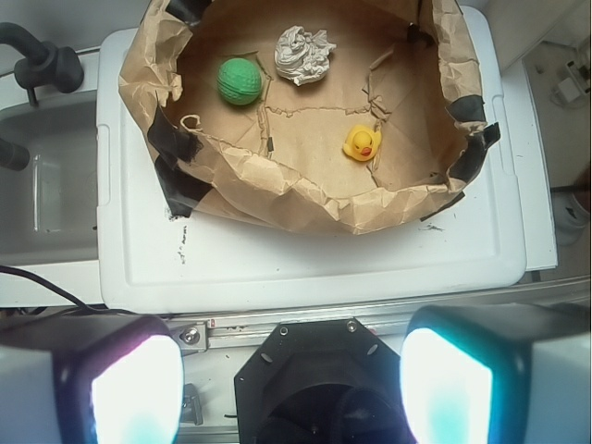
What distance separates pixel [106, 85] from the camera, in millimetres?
The depth is 305 millimetres.
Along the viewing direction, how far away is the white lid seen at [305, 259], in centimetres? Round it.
That's 29 centimetres.
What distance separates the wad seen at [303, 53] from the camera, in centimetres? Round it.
Looks like 28 centimetres.
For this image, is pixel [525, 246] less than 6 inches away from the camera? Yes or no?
No
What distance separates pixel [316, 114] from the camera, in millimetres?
Estimated at 301 millimetres.
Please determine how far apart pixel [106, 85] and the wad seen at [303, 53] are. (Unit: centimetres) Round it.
roughly 21 centimetres
